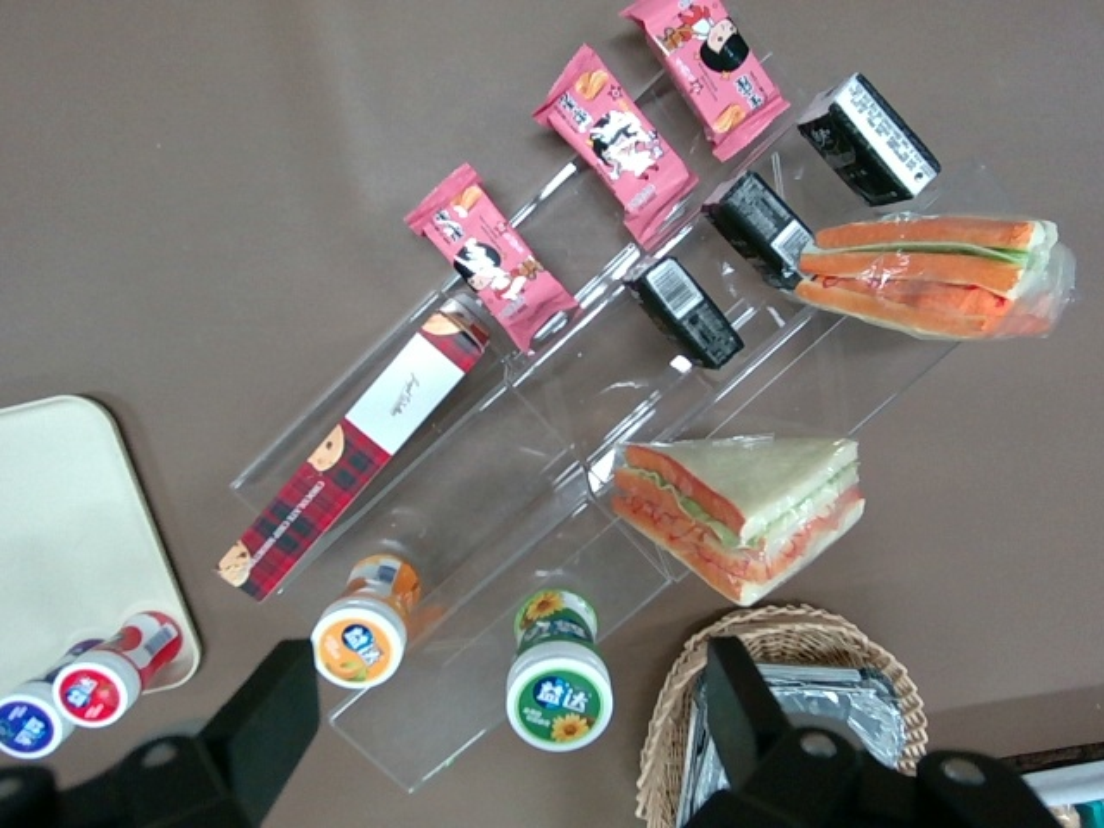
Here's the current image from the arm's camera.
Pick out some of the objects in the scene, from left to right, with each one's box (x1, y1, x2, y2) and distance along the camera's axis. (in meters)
white plastic tray: [0, 397, 200, 692], 0.558 m
white bottle red label: [55, 612, 183, 726], 0.495 m
red plaid cookie box: [217, 300, 488, 600], 0.421 m
clear acrylic display stand: [233, 76, 956, 790], 0.549 m
pink snack packet: [405, 164, 580, 352], 0.448 m
white bottle green label: [514, 590, 597, 654], 0.386 m
white bottle green label: [516, 669, 604, 743], 0.339 m
pink snack packet: [533, 45, 699, 247], 0.432 m
wrapped triangle sandwich: [612, 435, 864, 605], 0.295 m
pink snack packet: [621, 0, 790, 160], 0.425 m
small black box: [624, 257, 743, 369], 0.386 m
wicker basket: [637, 605, 928, 828], 0.526 m
small black box: [704, 171, 812, 290], 0.377 m
wrapped triangle sandwich: [794, 214, 1075, 340], 0.295 m
small black box: [797, 74, 942, 205], 0.367 m

